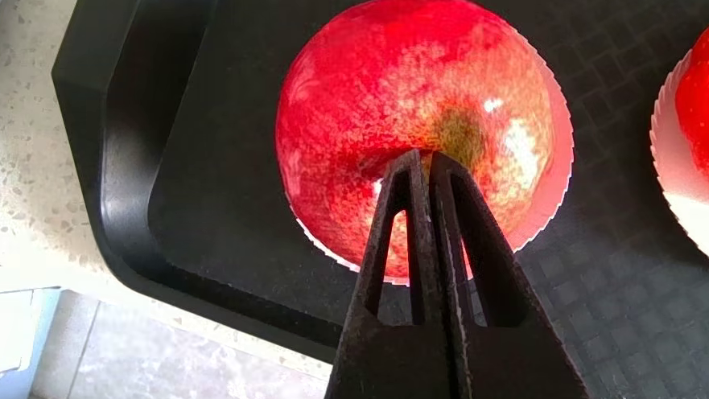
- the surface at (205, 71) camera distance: 0.23 m.
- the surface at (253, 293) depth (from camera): 0.22 m.
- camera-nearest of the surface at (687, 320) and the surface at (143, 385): The surface at (687, 320).
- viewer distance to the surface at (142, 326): 1.17 m.
